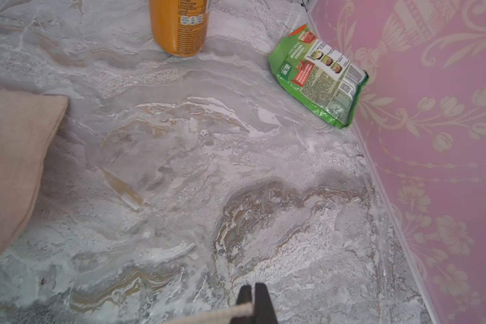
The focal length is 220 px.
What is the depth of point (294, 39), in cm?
34.6
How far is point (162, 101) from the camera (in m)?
0.258
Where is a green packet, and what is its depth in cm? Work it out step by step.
Position in the image: (312, 71)
Edge pixels: (278, 43), (355, 105)
Apparent size = √((355 - 278)² + (105 - 43)²) = 99 px
Actual size ≈ 14.5 cm
Depth = focal length × actual size / apparent size = 220 × 14.5 / 99 = 32.2 cm
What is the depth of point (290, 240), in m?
0.256
